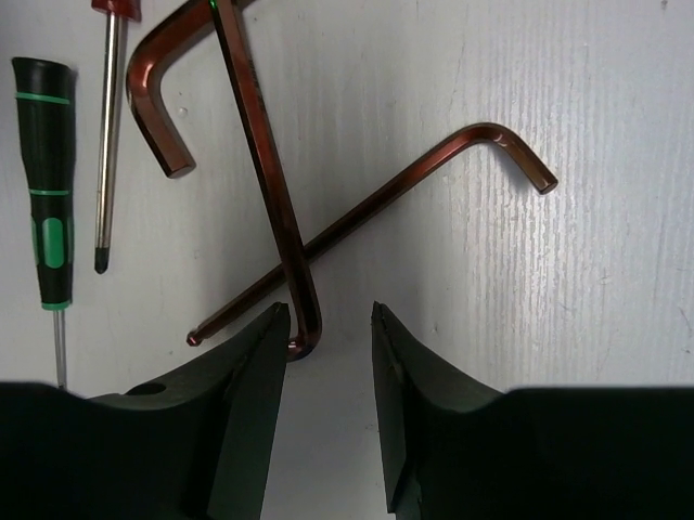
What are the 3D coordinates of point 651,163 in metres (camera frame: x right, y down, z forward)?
(0.097, -0.033, 0.134)

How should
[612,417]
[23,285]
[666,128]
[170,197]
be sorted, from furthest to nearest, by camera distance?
1. [23,285]
2. [170,197]
3. [666,128]
4. [612,417]

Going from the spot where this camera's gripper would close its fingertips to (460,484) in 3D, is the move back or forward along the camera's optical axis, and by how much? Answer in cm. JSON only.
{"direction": "back", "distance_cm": 10.0}

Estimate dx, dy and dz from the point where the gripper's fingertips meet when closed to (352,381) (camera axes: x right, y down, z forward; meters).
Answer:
(0.009, 0.029, 0.018)

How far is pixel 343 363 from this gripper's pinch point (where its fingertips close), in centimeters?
2.8

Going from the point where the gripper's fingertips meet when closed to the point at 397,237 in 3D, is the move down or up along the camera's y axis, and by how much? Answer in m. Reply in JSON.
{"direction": "up", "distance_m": 0.027}

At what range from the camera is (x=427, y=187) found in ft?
0.487

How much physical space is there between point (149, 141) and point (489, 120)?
0.121 meters

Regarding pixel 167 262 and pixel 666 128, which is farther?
pixel 167 262

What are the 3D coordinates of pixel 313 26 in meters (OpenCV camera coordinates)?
(-0.012, -0.083, 0.145)

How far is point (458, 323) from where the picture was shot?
15.5 centimetres

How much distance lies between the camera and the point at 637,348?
5.73 inches

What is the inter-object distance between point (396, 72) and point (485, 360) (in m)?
0.107

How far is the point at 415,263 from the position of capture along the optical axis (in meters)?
0.154

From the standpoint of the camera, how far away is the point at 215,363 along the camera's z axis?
0.091 m

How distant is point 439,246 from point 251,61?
0.306 feet

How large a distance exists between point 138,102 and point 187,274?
0.067 m

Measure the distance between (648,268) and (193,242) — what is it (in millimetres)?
165

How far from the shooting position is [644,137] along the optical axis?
0.133m

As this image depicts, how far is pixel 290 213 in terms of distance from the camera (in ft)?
0.502

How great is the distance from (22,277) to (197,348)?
0.288 feet

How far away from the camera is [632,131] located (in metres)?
0.134

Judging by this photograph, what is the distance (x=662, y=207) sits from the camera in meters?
0.136

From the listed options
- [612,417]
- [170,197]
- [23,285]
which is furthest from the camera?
[23,285]

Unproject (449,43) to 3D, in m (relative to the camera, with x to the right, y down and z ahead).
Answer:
(0.034, -0.073, 0.139)

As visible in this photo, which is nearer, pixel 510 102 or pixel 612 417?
pixel 612 417

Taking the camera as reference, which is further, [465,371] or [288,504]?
[288,504]
